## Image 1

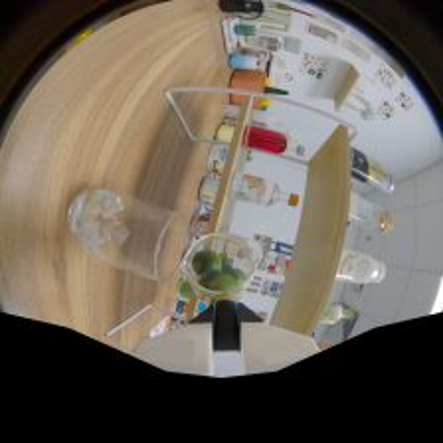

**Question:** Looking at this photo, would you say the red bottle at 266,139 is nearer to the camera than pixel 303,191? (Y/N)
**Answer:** Y

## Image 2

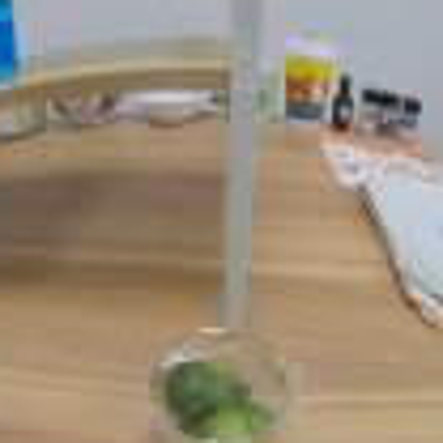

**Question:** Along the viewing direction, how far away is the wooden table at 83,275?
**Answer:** 27.4 cm

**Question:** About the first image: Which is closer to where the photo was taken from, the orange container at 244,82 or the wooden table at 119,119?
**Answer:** The wooden table

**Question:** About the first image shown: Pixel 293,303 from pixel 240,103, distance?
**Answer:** 80.8 cm

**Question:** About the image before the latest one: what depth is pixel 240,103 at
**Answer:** 66.4 cm

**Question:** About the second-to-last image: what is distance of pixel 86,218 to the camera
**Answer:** 12.2 cm

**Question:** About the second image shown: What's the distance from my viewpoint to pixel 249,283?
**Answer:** 27.0 cm

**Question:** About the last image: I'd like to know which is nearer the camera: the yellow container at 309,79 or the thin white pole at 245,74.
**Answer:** The thin white pole

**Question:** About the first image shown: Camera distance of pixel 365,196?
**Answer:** 175.3 cm

